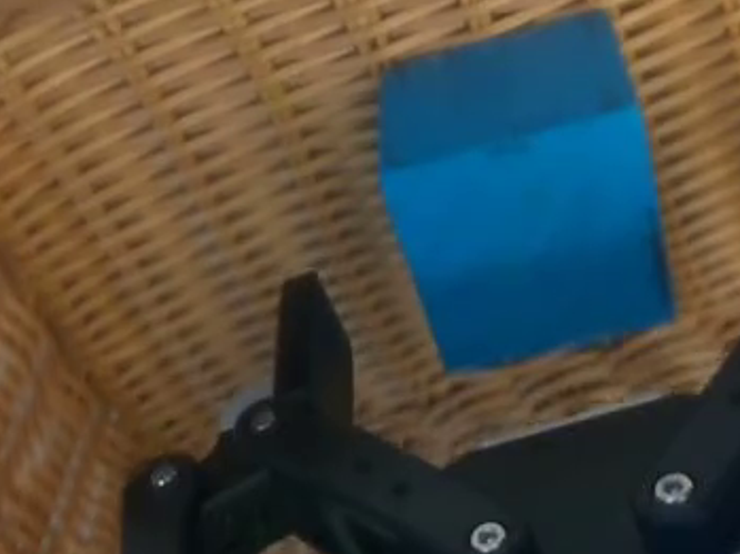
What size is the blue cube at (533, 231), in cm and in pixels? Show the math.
Actual size ~ 6.8 cm
Opposite edges: (482, 41), (564, 346)
Apparent size = sqrt((564 - 482)**2 + (346 - 41)**2) = 316 px
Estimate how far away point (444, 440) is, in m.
0.334
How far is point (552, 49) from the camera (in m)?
0.265
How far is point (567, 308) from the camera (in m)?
0.258
